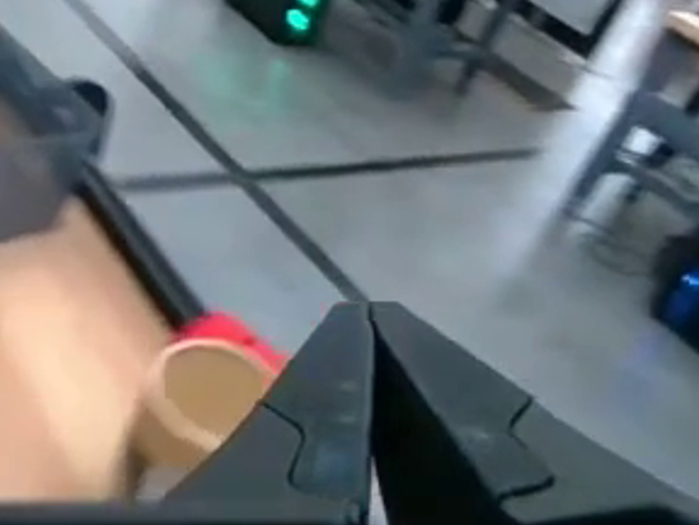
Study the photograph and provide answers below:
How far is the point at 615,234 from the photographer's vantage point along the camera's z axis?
3.384 m

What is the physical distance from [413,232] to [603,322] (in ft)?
2.288

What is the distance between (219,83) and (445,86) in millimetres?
1486

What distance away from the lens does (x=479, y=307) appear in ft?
8.119

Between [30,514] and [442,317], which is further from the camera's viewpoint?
[442,317]

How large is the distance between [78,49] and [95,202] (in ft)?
8.111

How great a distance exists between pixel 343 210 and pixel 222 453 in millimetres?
2565

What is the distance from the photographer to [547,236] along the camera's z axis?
3.090 m

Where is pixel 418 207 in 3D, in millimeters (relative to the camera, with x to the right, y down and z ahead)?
(239, -198, 2841)

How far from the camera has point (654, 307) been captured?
2.970 metres

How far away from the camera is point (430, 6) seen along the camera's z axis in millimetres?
3602

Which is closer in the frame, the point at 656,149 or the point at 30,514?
the point at 30,514

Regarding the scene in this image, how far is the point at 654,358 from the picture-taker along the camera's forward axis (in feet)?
8.790

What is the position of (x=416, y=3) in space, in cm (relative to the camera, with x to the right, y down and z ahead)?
(32.1, -126.9, 384.1)

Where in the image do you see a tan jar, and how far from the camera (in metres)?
(197, 407), 0.327 metres

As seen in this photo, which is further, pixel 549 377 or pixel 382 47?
pixel 382 47

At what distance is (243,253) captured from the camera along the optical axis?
2181 mm

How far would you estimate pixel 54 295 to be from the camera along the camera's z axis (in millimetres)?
482
